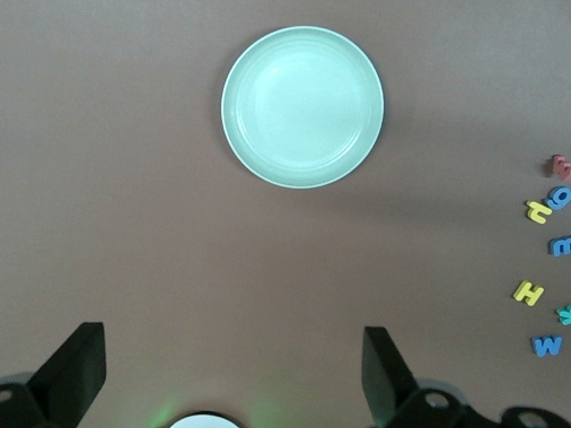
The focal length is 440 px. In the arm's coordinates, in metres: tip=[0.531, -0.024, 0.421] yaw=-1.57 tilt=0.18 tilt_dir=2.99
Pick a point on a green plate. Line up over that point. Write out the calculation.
Green plate: at (302, 106)
Where the gripper would land: (262, 145)
Gap right in the picture ≈ 0.052 m
Gap up in the picture ≈ 0.050 m
Picture right, in the arm's axes = (cos(yaw), sin(yaw)) = (cos(-1.57), sin(-1.57)) = (0.001, -1.000)
Picture up, in the arm's axes = (-sin(yaw), cos(yaw)) = (1.000, 0.001)
Move = gap right × picture right + gap up × picture up = 0.052 × (0.001, -1.000) + 0.050 × (1.000, 0.001) = (0.050, -0.052) m
Goal = tip + move = (0.531, -0.024) + (0.050, -0.052) = (0.581, -0.076) m
Length of the move = √(0.050² + (-0.052)²) = 0.072 m
Already lined up (within 0.02 m)? 0.072 ≥ 0.02, so no
